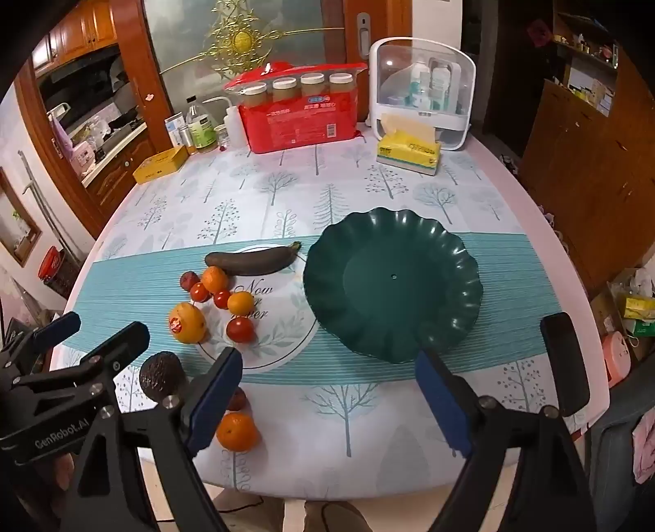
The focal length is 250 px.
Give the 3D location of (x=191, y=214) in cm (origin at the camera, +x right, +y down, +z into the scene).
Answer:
(-29.2, -14.3, 46.2)

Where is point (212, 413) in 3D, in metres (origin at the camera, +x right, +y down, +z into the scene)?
(-0.045, 0.051, 0.080)

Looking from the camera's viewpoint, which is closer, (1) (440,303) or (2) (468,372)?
(2) (468,372)

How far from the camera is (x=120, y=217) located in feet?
1.688

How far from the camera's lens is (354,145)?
1.869ft

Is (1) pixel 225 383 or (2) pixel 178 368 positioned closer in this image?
(1) pixel 225 383

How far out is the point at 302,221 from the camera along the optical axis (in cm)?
41.5

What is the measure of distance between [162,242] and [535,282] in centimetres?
69.7

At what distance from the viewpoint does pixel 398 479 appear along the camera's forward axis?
0.647ft

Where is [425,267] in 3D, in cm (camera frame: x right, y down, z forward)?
(13.7, -2.0, 33.6)

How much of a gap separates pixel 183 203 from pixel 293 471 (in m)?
0.566

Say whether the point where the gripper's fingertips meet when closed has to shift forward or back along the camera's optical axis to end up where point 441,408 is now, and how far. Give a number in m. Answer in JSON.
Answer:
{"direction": "back", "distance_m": 0.045}

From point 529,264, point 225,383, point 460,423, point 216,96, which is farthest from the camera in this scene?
point 216,96

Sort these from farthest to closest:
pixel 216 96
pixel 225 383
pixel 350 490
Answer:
pixel 216 96
pixel 350 490
pixel 225 383

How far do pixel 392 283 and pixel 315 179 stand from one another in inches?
11.40

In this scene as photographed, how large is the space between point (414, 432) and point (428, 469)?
0.050 metres

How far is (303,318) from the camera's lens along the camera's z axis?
316 mm

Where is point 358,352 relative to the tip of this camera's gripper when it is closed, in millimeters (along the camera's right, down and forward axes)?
(31, 39, 128)

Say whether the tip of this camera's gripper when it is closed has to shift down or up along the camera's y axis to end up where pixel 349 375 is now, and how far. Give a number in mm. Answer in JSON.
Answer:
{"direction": "down", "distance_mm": 71}

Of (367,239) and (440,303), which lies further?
(367,239)

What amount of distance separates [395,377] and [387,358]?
1.36 inches

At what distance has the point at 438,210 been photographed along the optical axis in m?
0.412

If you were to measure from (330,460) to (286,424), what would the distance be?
6.4 cm

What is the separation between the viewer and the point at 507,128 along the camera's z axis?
2003 millimetres

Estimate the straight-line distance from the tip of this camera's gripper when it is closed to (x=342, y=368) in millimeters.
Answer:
161

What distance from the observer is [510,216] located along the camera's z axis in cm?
39.9

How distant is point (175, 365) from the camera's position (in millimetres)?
251
